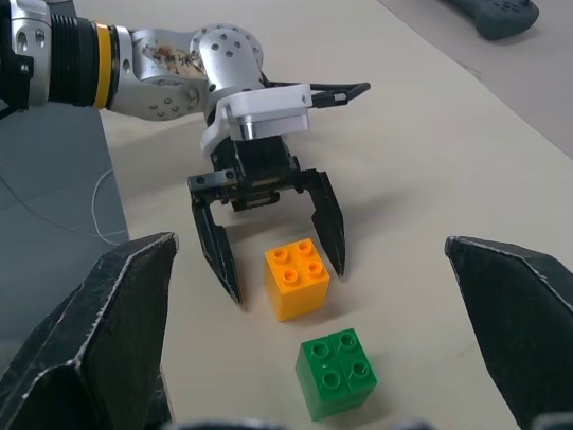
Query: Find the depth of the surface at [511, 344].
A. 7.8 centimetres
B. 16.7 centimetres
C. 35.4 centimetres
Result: A
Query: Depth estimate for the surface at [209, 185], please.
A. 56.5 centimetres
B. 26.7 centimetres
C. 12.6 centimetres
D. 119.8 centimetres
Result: B
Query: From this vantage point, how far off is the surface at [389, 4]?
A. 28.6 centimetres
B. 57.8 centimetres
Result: B
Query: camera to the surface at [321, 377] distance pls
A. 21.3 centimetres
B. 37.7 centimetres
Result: A
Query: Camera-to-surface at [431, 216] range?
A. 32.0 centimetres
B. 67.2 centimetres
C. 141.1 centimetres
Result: A
